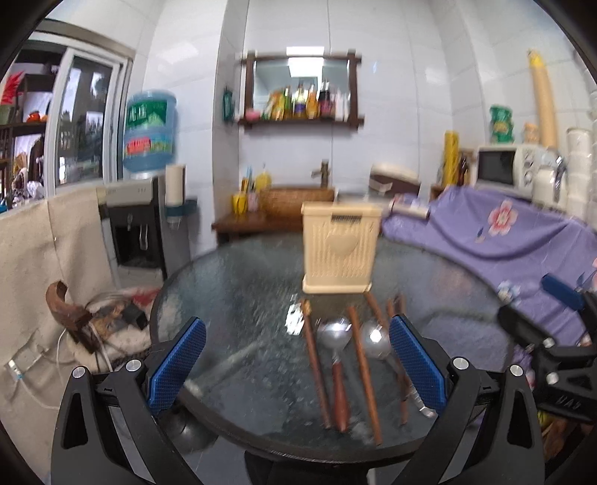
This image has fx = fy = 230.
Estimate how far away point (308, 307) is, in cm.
37.4
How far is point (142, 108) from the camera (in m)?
0.674
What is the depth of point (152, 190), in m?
0.764
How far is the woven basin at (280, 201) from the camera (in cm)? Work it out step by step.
Physical size ≈ 14.7 cm
Opposite edges: (297, 186), (297, 218)
Size in the image = 218 − 186 = 32 px
Distance = focal length × physical size ÷ size in the image = 230 × 14.7 ÷ 32 = 105.7 cm
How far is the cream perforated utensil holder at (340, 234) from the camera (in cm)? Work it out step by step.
Physical size ≈ 13.2 cm
Opposite edges: (303, 248), (375, 248)
Size in the image = 375 − 303 = 72 px
Distance = focal length × physical size ÷ size in the image = 230 × 13.2 ÷ 72 = 42.2 cm
